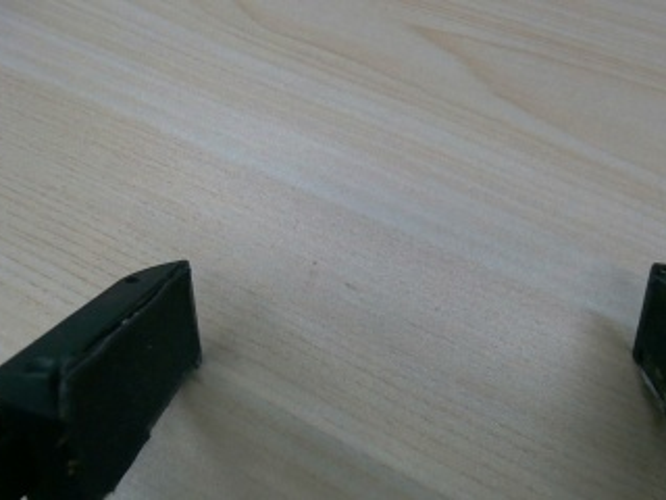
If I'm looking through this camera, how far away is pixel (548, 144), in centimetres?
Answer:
About 14.4 centimetres.
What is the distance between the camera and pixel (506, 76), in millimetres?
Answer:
About 158 millimetres.
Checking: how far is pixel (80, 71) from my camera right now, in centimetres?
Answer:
About 17.7 centimetres.
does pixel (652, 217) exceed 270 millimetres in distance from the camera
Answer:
No.
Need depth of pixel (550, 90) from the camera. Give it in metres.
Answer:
About 0.153 metres.
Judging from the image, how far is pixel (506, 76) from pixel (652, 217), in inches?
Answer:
About 2.7 inches.
